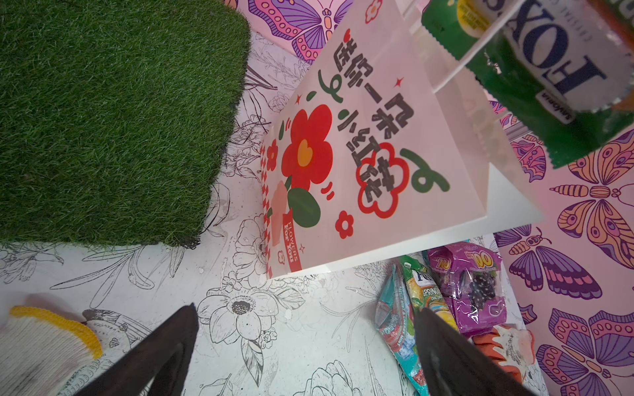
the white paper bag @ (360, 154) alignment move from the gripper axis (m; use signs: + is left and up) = (-0.042, 0.036)
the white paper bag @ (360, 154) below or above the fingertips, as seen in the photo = above
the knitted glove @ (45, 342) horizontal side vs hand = left
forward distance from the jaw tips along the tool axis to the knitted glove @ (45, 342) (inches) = 2.0
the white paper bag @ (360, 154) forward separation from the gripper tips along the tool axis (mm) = 103
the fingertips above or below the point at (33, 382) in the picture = above
